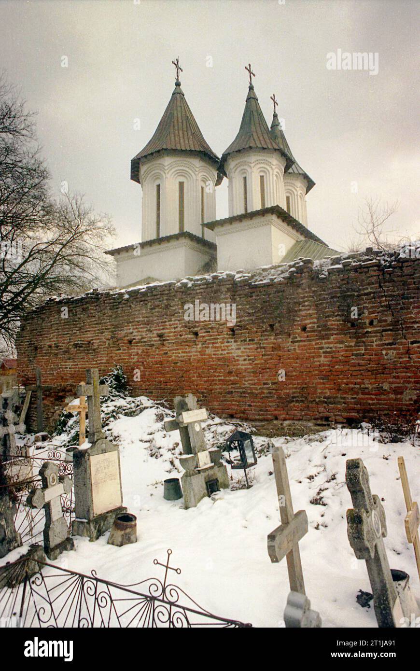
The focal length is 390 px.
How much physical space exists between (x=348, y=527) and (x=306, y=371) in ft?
15.6

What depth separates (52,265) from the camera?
1420 centimetres

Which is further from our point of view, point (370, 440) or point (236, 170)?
point (236, 170)

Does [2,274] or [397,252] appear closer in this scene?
[397,252]

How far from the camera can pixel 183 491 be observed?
18.8 feet

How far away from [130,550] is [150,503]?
1.67 m

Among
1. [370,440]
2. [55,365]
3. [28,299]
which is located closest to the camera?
[370,440]

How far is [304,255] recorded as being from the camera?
15852 mm

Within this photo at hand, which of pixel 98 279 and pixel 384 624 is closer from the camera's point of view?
pixel 384 624

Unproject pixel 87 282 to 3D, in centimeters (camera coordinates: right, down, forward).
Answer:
(-501, -215, 1578)

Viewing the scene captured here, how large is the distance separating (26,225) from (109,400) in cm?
740

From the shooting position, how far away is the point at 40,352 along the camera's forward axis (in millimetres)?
12250

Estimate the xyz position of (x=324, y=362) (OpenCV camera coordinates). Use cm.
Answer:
(213, 50, 722)

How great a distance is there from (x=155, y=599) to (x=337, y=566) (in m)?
2.03

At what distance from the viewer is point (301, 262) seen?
7723 mm

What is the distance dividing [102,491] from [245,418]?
11.6 ft

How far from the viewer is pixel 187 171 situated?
19172 mm

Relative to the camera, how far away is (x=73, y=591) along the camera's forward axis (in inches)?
145

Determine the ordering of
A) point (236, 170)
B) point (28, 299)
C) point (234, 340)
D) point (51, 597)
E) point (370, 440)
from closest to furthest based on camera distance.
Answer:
point (51, 597)
point (370, 440)
point (234, 340)
point (28, 299)
point (236, 170)

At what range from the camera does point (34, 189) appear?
12961mm

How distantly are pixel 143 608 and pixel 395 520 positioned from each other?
2.93 m

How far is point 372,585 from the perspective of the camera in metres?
2.86

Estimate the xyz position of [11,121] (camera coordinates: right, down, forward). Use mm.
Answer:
(-6102, -6578, 11922)
